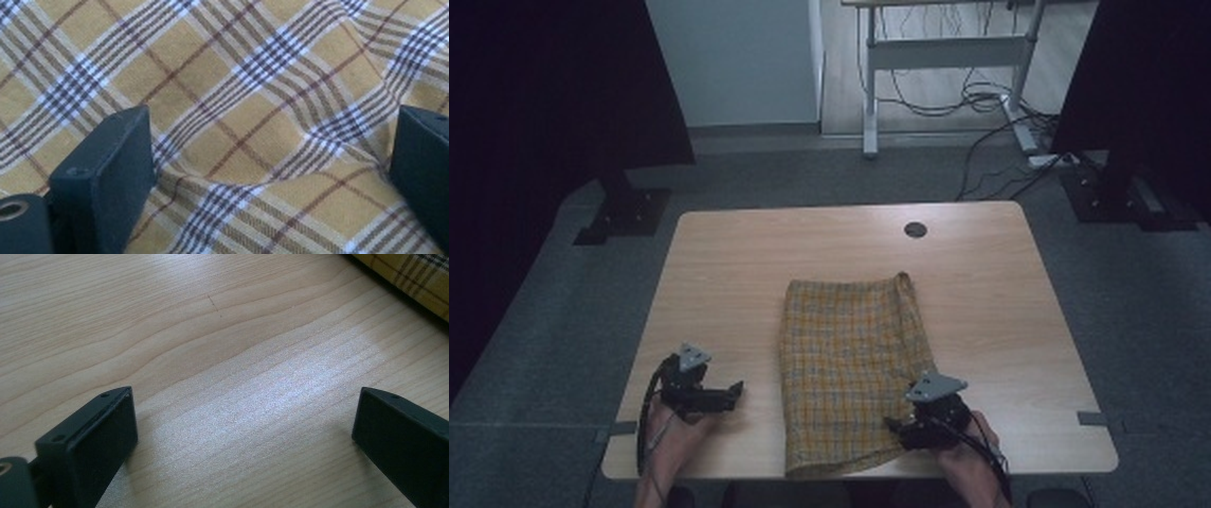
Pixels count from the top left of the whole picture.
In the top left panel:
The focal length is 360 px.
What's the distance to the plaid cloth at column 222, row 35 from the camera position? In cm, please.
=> 14.6cm
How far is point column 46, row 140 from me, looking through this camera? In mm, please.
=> 140mm
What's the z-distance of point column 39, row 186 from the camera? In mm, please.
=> 119mm
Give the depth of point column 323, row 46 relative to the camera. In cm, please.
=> 14.5cm
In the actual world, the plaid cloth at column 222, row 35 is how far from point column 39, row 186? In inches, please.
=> 3.4in
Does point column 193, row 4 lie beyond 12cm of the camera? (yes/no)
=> Yes
